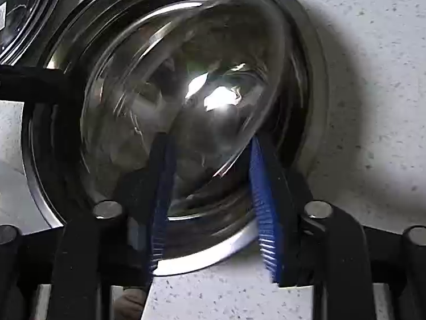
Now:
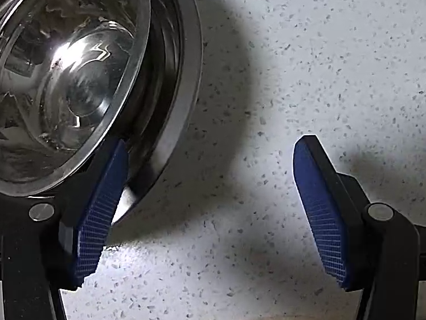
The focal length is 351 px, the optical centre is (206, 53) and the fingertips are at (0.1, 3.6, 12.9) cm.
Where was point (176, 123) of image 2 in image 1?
[304, 160]
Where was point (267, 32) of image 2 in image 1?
[380, 69]
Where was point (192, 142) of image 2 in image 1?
[308, 172]
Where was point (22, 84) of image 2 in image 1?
[149, 112]
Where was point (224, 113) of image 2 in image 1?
[337, 147]
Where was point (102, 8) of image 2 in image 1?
[236, 50]
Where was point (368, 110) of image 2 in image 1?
out of view
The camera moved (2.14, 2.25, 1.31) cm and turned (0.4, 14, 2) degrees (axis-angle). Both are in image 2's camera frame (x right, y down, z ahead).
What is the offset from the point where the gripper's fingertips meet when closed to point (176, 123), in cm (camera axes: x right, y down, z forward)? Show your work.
Same point in image 1: (304, 160)
Lens distortion: too large to triangulate
Depth ≈ 14.5 cm
Right of the camera = (x − centre x) × depth ÷ focal length = (176 − 206) × 14.5 ÷ 351 = -1.2 cm
Down from the camera = (y − centre y) × depth ÷ focal length = (123 − 53) × 14.5 ÷ 351 = 2.9 cm
From the fingertips = (right, down, depth) − fingertips = (-1.2, 2.9, 14.5) − (0.1, 3.6, 12.9) = (-1.3, -0.7, 1.6) cm
Between the fingers? no
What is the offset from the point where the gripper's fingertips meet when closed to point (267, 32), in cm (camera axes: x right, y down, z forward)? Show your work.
Same point in image 1: (380, 69)
Lens distortion: large, but it mostly cancels out here
Corrected for the turn = (380, 69) rotated by (-0.4, -14, -2) degrees = (283, 66)
Disparity in y = 66 − 32 = 34 px
Pixels from centre = 66 − 53 = 13 px
Depth = (focal length × move down − pixels from centre × move ahead) ÷ disparity = (351 × 2.25 − 13 × 1.31) ÷ 34 = (789.75 − 17.03) ÷ 34 = 772.72 ÷ 34 = 22.7 cm
Right of the camera = (x − centre x) × depth ÷ focal length = (267 − 206) × 22.7 ÷ 351 = 3.9 cm
Down from the camera = (y − centre y) × depth ÷ focal length = (32 − 53) × 22.7 ÷ 351 = -1.4 cm
From the fingertips = (right, down, depth) − fingertips = (3.9, -1.4, 22.7) − (0.1, 3.6, 12.9) = (3.8, -5.0, 9.8) cm
Between the fingers? no
